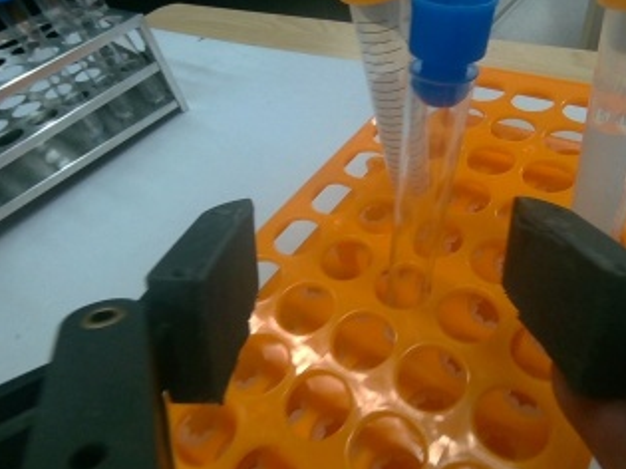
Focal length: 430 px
A straight line from the blue-capped tube seen at (438, 106) to the orange rack seen at (328, 342) would be 7.4 centimetres long.
distance from pixel (183, 150) to pixel (601, 199) is roughly 26.2 centimetres
In this image, the depth of the orange rack seen at (328, 342) is roughly 12.9 centimetres.
The distance separating pixel (309, 432) and pixel (424, 287) is roughly 5.4 centimetres.
From the viewpoint of this photo, pixel (601, 199) is 11.4 centimetres away.
The blue-capped tube seen at (438, 106) sits 9.0 centimetres from the camera.
Of pixel (183, 150) and pixel (309, 432), the one sitting further away is pixel (183, 150).
